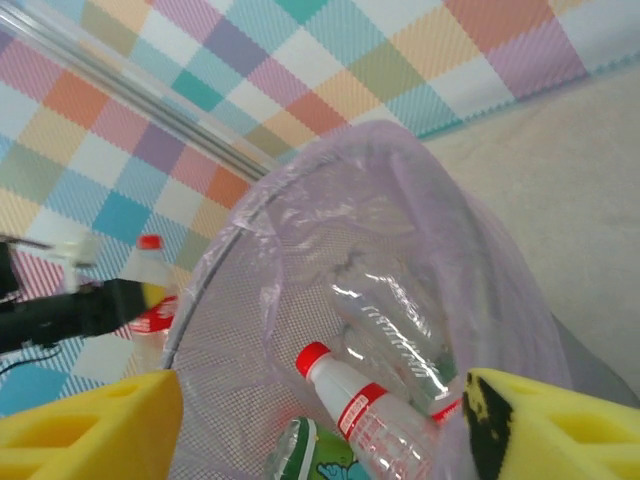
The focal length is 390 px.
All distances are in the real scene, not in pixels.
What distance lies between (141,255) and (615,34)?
2.713 feet

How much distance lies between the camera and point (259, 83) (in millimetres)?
690

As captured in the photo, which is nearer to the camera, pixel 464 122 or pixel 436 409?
pixel 436 409

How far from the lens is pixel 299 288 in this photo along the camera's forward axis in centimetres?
32.4

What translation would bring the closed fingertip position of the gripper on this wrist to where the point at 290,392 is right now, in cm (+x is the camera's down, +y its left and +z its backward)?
(9.2, 2.2, -23.7)

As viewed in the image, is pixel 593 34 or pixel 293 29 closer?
pixel 593 34

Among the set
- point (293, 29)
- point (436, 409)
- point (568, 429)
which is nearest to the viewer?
point (568, 429)

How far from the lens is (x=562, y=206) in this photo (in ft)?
1.343

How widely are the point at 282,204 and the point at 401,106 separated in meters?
0.433

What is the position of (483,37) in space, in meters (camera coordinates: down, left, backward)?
(-0.251, -0.207, -0.479)

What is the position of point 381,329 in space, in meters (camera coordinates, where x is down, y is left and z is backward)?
(0.066, -0.049, -0.293)

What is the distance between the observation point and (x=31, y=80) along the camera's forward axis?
724mm

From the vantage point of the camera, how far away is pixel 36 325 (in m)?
0.439

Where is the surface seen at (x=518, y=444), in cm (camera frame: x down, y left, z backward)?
(3.6, -3.6, -6.8)

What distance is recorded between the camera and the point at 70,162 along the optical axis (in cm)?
75.0

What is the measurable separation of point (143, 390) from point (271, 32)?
0.605 meters

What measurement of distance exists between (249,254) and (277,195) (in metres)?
0.058

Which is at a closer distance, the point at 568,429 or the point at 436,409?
the point at 568,429

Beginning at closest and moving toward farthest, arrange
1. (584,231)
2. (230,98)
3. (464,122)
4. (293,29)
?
(584,231) → (293,29) → (464,122) → (230,98)

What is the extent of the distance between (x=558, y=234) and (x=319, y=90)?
0.432 meters

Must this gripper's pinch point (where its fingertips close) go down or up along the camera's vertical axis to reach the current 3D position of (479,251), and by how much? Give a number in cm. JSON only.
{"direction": "up", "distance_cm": 3.2}

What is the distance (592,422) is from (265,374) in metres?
0.284

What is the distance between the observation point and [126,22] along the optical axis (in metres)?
0.653

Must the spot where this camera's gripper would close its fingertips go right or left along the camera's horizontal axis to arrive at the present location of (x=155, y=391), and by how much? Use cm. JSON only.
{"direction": "left", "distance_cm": 3.4}

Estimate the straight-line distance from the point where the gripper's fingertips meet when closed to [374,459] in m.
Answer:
0.193

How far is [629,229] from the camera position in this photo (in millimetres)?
352

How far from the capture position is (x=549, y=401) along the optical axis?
0.234 ft
